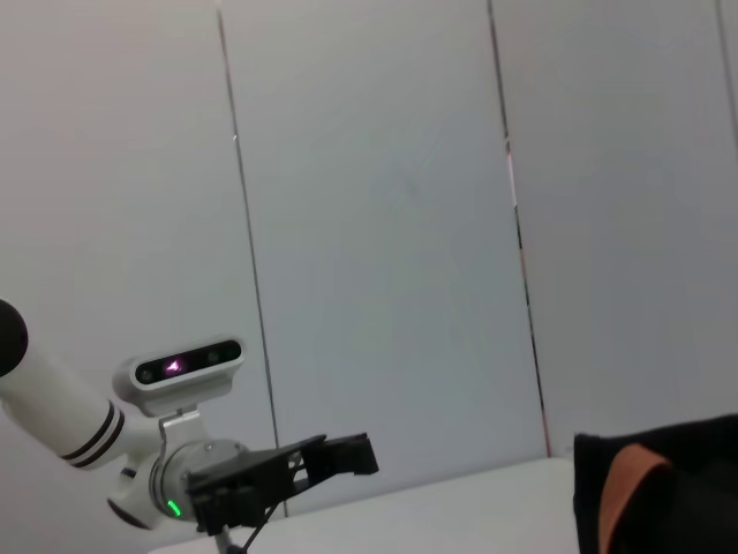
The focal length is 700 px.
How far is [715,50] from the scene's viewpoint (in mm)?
715

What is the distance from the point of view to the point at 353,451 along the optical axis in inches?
20.25

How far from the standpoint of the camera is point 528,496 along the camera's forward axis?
871 mm

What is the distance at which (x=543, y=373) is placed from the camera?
1003 mm

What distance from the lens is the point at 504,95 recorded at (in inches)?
39.95

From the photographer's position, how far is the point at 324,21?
0.942 metres

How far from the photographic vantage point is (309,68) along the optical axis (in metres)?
0.935

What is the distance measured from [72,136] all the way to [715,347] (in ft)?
2.540

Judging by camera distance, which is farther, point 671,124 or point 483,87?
point 483,87

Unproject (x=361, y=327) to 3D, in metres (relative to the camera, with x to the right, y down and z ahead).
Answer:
(-0.021, 0.066, 0.943)

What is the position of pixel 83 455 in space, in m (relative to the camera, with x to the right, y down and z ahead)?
(-0.224, 0.135, 0.538)

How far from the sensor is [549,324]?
0.977 m

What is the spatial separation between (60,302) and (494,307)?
0.567m

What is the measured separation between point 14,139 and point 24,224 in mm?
103

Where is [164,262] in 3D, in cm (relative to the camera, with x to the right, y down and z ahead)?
(-26.7, -2.0, 88.1)

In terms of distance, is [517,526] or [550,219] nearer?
[517,526]

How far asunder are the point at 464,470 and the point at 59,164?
660 millimetres

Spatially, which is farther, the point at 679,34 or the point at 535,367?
the point at 535,367

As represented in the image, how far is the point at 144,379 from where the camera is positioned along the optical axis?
1.745ft

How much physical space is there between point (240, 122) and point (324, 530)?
0.521 metres

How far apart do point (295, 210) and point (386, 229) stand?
0.417ft
